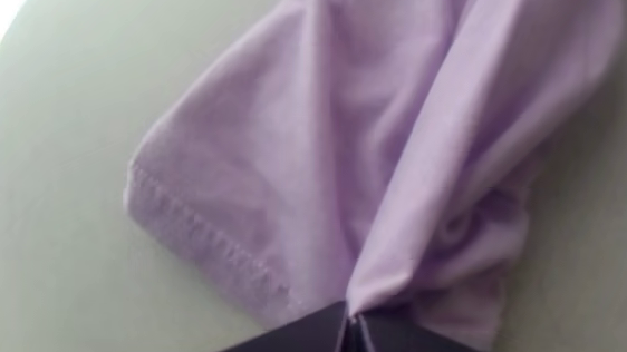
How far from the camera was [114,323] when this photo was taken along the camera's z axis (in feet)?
0.546

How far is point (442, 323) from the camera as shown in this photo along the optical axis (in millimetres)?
106

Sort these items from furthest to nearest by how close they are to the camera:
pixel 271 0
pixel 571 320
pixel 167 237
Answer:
pixel 271 0 → pixel 167 237 → pixel 571 320

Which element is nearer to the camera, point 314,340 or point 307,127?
point 314,340

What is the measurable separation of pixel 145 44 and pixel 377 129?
151 millimetres

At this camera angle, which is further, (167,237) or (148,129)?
(148,129)

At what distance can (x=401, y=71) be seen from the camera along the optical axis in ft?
0.444

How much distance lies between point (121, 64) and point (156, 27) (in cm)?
3.0

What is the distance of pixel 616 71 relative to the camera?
0.124 meters

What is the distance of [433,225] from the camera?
0.100 meters

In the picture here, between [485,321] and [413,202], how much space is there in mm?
49

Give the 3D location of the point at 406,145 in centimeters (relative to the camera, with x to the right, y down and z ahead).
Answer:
(3.1, -1.1, 12.8)

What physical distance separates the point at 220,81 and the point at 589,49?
14.4cm

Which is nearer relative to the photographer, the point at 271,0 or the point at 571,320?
the point at 571,320

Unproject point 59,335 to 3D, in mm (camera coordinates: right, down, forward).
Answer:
(-154, 89, 178)

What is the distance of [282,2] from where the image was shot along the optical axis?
0.508 feet

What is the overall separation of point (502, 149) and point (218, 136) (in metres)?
0.103

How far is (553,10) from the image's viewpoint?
10.9cm

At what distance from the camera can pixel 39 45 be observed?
24.7 centimetres

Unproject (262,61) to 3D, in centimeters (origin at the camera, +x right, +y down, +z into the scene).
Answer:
(-2.1, -4.6, 14.8)

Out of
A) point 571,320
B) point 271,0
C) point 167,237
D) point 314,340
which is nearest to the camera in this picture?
point 314,340

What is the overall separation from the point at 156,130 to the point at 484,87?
0.408 ft

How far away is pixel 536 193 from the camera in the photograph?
12.5cm
